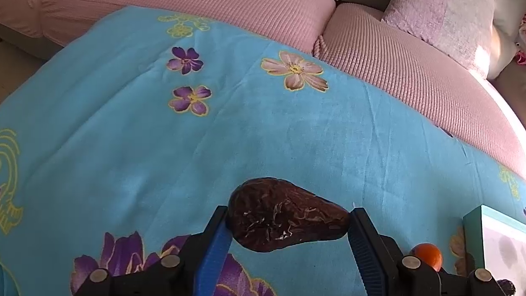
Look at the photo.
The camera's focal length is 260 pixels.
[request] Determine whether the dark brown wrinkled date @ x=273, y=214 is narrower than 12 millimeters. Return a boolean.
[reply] false
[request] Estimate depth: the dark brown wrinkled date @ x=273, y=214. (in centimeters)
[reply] about 10.2 centimeters
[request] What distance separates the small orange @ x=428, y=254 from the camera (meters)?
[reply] about 0.179 meters
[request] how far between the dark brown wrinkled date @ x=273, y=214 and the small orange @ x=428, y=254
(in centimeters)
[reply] about 16.0 centimeters
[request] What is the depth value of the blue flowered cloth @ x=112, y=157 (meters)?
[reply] about 0.170 meters
